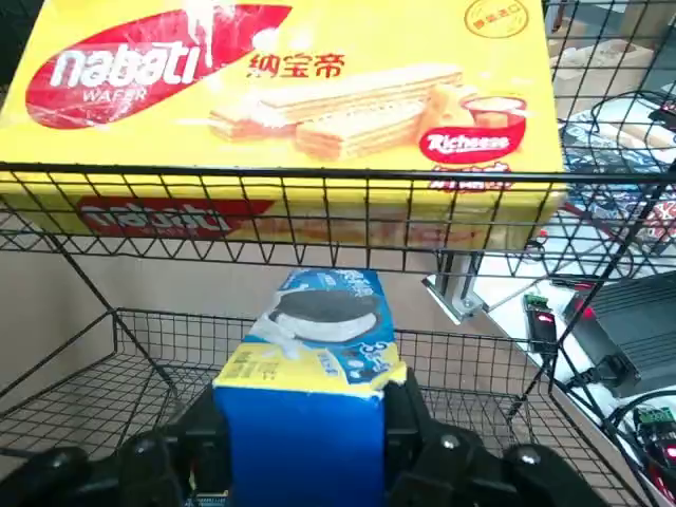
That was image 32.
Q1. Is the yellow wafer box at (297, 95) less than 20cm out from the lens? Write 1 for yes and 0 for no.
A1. 1

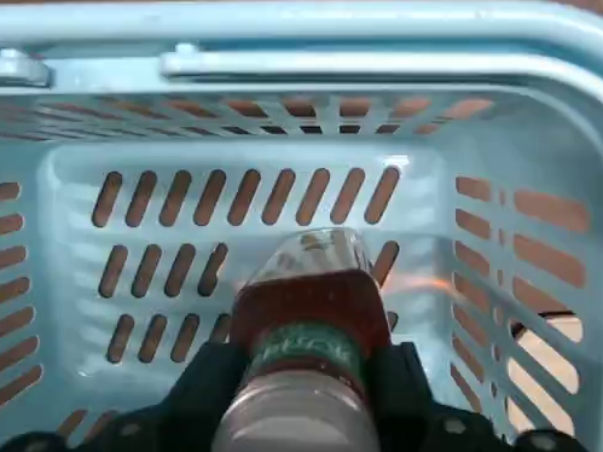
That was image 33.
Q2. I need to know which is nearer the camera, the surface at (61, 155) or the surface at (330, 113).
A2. The closer one is the surface at (330, 113).

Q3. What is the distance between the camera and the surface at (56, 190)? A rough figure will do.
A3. It's 30cm away.

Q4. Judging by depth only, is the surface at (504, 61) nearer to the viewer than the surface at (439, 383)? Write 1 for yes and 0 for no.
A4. 1

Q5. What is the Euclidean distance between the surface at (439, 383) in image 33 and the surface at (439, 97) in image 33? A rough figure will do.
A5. About 21cm, straight-line.

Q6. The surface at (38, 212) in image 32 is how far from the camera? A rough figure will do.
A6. 15cm.

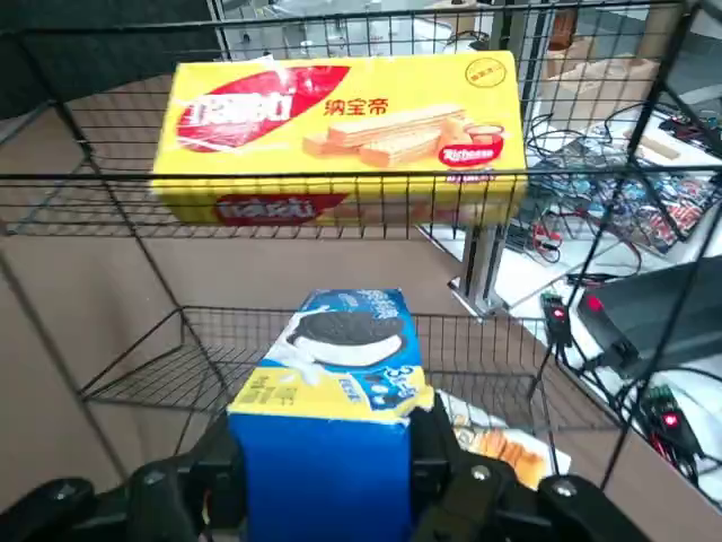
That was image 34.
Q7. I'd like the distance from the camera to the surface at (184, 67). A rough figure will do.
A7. It's 26cm away.

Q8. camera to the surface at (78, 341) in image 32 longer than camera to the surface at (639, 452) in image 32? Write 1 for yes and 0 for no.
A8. 1

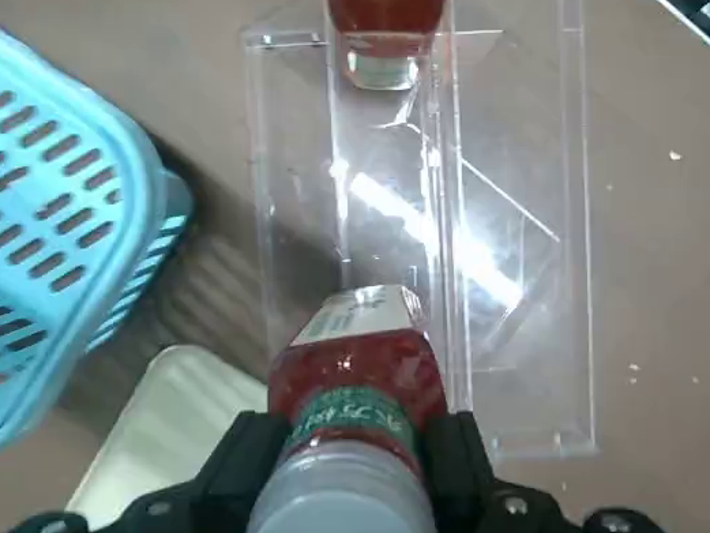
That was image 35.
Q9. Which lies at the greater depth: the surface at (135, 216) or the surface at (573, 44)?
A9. I think the surface at (573, 44).

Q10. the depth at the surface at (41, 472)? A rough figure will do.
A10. Around 50cm.

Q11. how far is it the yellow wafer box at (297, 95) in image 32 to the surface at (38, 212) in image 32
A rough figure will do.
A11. About 10cm, straight-line.

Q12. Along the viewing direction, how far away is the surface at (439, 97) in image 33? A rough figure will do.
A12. Estimated at 14cm.

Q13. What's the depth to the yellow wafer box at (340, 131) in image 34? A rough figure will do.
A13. 24cm.

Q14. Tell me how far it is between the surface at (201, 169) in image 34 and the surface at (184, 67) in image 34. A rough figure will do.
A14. About 8cm, straight-line.

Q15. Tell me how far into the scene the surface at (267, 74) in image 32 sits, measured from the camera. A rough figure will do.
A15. The camera is 15cm from the surface at (267, 74) in image 32.

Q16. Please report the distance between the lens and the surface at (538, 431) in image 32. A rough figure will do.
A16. The surface at (538, 431) in image 32 sits about 44cm away.

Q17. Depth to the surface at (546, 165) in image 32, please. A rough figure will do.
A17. About 12cm from the camera.

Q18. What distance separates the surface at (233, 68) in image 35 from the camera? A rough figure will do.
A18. That's 47cm.

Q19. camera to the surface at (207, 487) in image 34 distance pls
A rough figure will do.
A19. 11cm or so.

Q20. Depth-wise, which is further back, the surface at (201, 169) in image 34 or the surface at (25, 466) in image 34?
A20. The surface at (25, 466) in image 34.

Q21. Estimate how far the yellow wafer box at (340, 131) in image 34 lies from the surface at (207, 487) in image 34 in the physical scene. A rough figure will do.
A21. That's roughly 18cm.

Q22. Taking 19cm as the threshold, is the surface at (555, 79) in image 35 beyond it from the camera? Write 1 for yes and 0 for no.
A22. 1

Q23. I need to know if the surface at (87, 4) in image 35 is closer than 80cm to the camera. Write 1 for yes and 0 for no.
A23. 1

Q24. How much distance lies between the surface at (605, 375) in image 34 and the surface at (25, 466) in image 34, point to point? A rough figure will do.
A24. approx 73cm

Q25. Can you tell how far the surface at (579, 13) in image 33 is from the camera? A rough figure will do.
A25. The camera is 11cm from the surface at (579, 13) in image 33.

